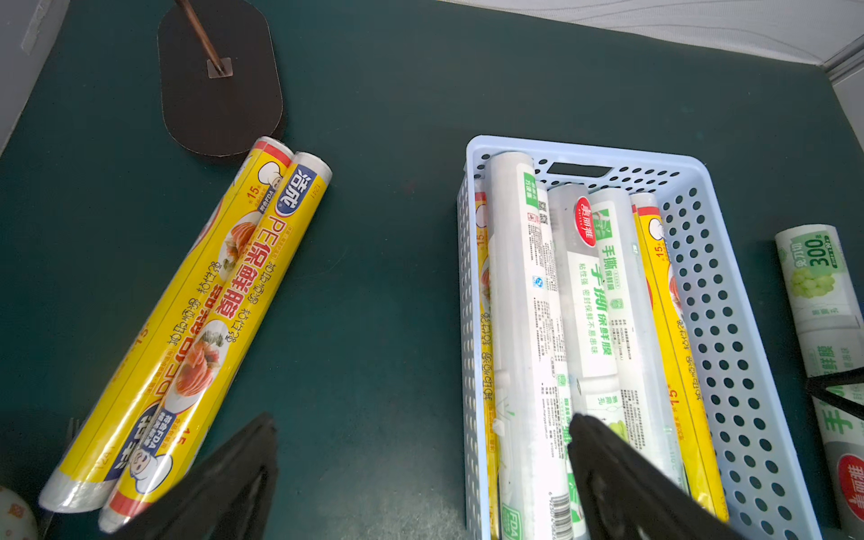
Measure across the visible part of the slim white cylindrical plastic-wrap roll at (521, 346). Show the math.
True size: about 4.5 cm
Endpoints: (493, 347), (552, 345)
Size in pixels = sqrt((552 - 493)^2 + (347 - 345)^2) = 59 px
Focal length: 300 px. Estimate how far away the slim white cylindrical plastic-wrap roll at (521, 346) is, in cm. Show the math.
Depth = focal length * true size / size in pixels = 300 * 4.5 / 59 = 22.9 cm
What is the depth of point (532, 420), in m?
0.216
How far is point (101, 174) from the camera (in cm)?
30.9
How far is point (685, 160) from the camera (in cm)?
31.2
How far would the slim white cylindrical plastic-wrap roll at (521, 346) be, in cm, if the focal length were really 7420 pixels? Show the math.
Depth = focal length * true size / size in pixels = 7420 * 4.5 / 59 = 565.9 cm
